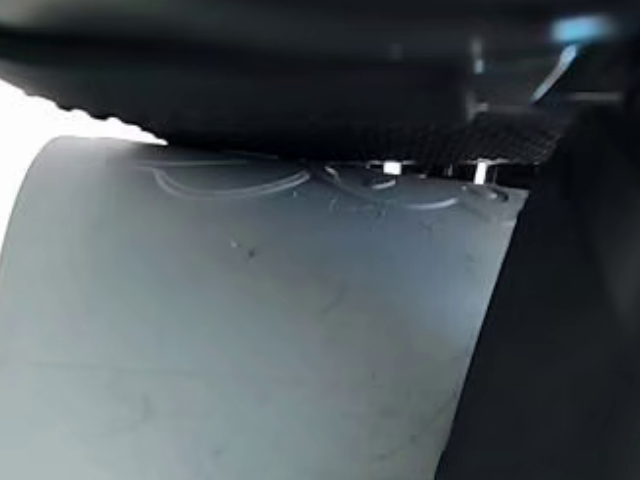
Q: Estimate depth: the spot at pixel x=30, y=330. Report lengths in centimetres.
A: 7.1 centimetres
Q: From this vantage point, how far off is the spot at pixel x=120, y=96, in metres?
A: 0.067 metres
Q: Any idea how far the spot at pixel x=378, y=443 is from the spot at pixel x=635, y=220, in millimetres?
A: 40 millimetres
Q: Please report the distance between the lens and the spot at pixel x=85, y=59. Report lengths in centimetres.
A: 6.0 centimetres
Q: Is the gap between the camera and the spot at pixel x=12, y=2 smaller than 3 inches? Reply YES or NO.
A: YES
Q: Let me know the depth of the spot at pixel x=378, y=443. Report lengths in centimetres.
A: 6.9 centimetres
